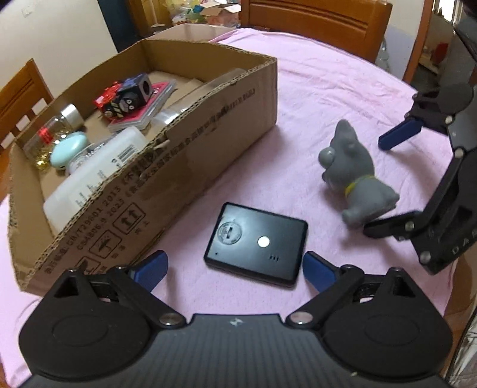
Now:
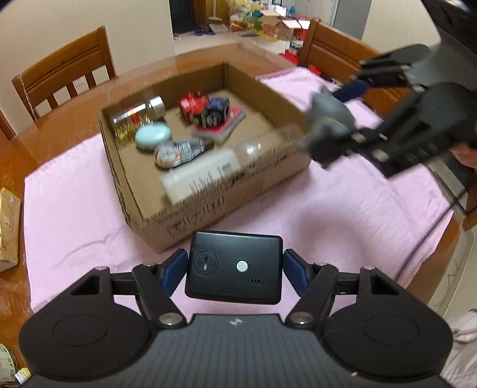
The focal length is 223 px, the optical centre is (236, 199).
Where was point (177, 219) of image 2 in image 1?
[74, 259]
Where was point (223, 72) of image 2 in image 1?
[145, 53]
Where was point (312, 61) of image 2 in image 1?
[256, 23]
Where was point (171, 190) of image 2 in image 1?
[51, 215]
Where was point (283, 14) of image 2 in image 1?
[224, 2]
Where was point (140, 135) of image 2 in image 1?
[54, 154]
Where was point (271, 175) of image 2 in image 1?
[212, 146]
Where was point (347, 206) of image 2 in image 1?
hidden
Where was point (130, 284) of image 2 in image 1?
on the gripper
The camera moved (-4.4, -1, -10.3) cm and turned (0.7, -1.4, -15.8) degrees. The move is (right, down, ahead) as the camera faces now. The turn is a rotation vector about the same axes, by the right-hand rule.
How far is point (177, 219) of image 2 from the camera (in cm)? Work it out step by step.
In image 1: (74, 259)
Lens distortion: too large to triangulate
Depth by eye ≈ 21.1 cm
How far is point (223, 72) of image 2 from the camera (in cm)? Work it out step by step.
In image 1: (145, 53)
Lens distortion: too large to triangulate
Depth by eye ≈ 37.6 cm
